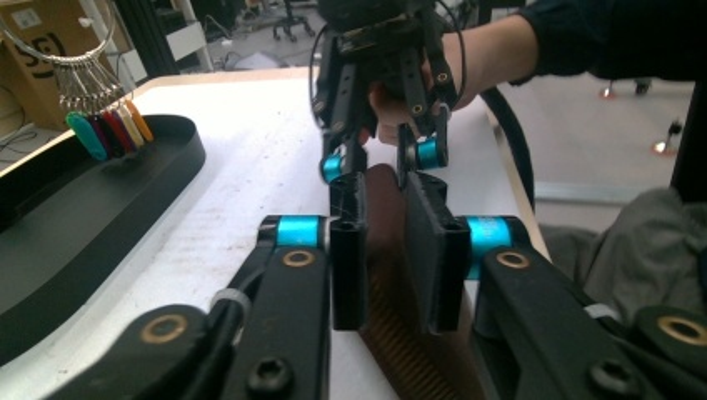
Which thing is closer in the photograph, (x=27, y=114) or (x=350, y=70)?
(x=350, y=70)

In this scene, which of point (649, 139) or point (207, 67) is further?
point (207, 67)

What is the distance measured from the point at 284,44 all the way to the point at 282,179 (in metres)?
3.196

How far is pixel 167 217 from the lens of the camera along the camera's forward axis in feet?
0.987

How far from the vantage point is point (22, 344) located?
20.9cm

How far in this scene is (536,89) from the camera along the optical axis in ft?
6.858

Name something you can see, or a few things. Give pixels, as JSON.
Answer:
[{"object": "pouch", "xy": [392, 275]}]

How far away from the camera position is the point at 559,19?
0.301m

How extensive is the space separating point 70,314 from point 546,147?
1.723 m

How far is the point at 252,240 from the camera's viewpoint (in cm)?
26.7

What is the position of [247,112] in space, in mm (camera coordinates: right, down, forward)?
(-135, -112, 461)

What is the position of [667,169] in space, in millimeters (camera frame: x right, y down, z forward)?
(1204, -119, 1376)

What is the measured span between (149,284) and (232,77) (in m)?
0.430

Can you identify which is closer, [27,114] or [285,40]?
[27,114]

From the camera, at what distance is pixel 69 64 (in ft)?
1.059

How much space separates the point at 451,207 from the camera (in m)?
0.277

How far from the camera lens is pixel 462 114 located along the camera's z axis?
15.74 inches

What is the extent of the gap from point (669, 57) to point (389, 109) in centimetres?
27.5
